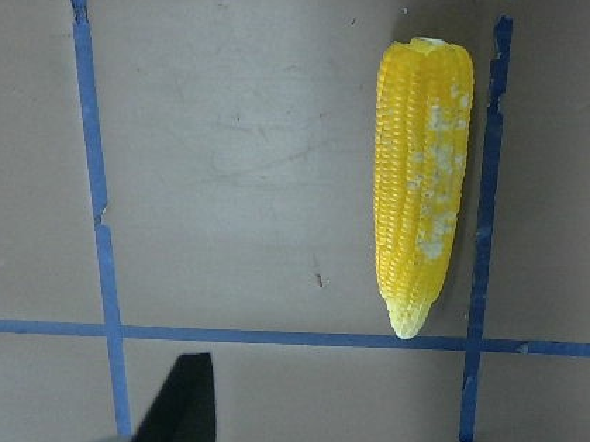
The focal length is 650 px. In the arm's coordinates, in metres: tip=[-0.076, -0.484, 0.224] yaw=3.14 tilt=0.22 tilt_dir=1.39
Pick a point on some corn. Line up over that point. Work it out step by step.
Corn: at (424, 102)
Going straight down, the gripper lands at: (394, 124)
Gap right in the image: about 0.016 m
Gap up in the image: about 0.014 m
Image right, in the arm's axes = (cos(yaw), sin(yaw)) = (cos(3.14), sin(3.14)) = (-1.000, 0.002)
Image up, in the arm's axes = (-sin(yaw), cos(yaw)) = (-0.002, -1.000)
Move = gap right * image right + gap up * image up = 0.016 * (-1.000, 0.002) + 0.014 * (-0.002, -1.000) = (-0.016, -0.014) m
Target = tip + move = (-0.076, -0.484) + (-0.016, -0.014) = (-0.092, -0.498) m
Distance to move = sqrt((-0.016)^2 + (-0.014)^2) = 0.021 m
Lined up before the move (within 0.02 m)? 0.021 >= 0.02, so no
